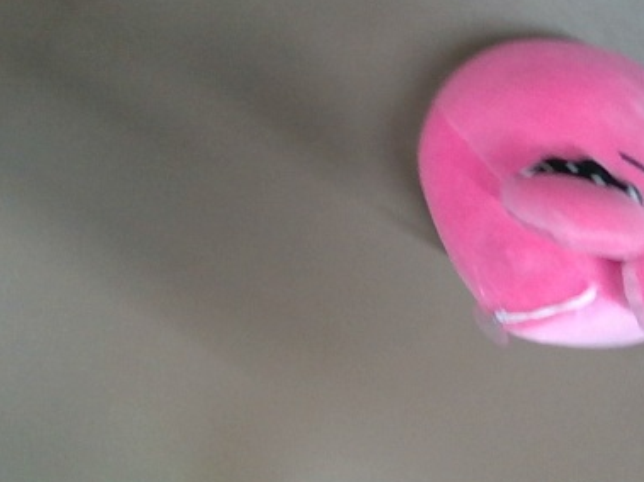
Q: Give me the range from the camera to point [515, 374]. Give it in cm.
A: 48.5 cm
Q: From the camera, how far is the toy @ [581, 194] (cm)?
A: 24.8 cm
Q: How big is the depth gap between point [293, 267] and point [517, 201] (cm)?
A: 23.2 cm
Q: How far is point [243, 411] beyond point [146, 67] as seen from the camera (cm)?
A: 9.1 cm
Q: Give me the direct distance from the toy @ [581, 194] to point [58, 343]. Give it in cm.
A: 46.4 cm
